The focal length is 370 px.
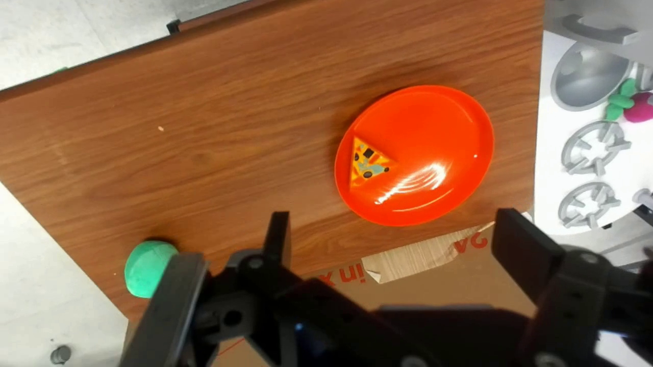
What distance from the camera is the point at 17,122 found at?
14.35 inches

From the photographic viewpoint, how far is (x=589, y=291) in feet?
0.304

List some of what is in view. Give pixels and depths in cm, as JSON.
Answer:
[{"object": "pink-green toy", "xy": [636, 108], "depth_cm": 82.5}, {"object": "white stove", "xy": [548, 196], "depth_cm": 94.0}, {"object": "orange-red plate", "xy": [434, 122], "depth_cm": 43.2}, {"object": "brown table", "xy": [215, 112], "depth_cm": 39.3}, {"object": "green ball", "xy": [146, 272], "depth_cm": 43.0}]

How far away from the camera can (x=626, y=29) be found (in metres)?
0.509

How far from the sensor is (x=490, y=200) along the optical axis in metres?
0.524

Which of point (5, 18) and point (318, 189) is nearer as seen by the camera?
point (318, 189)

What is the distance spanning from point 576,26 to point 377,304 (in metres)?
0.523

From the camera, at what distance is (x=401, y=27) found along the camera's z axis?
1.220ft

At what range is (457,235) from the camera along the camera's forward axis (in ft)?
1.832

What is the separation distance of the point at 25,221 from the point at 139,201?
42.78 inches

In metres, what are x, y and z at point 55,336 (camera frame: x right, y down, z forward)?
(-1.117, 0.618, 1.532)

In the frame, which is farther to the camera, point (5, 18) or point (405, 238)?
point (5, 18)

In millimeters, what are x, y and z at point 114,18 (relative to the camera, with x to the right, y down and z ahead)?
(-567, -442, 992)

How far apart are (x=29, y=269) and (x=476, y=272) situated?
149.7 centimetres

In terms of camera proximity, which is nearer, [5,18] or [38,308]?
[5,18]

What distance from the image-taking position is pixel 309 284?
9.5cm

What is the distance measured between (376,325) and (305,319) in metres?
0.016

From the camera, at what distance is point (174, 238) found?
476 millimetres
